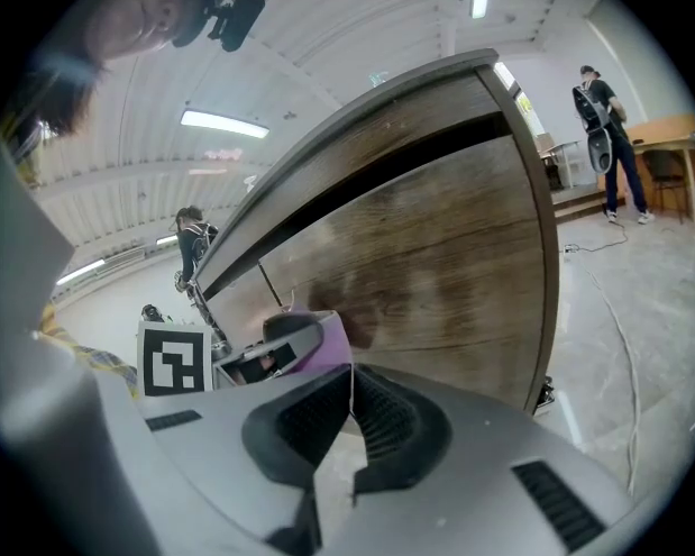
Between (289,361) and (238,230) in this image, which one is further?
(238,230)

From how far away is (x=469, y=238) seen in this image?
13.9 centimetres

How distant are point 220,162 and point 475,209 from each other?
12.061 feet

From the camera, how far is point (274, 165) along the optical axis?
184mm

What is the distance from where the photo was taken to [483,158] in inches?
4.27

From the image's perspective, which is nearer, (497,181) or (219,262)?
(497,181)

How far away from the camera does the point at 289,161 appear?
176mm

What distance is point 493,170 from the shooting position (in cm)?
10.8

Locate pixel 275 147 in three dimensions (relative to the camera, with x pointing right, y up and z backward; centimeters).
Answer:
(-138.8, 250.5, -268.7)

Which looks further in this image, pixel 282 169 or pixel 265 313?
pixel 265 313

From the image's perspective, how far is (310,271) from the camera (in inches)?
9.21

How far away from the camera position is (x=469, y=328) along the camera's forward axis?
167 millimetres

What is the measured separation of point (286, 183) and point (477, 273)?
0.243m

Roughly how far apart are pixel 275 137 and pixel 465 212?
3.623 metres

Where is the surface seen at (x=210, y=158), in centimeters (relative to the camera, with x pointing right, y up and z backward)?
(-228.4, 198.6, -205.4)

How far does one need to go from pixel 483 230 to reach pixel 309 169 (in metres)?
0.195

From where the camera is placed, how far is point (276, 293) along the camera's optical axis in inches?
11.19

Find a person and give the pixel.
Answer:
(620, 154)
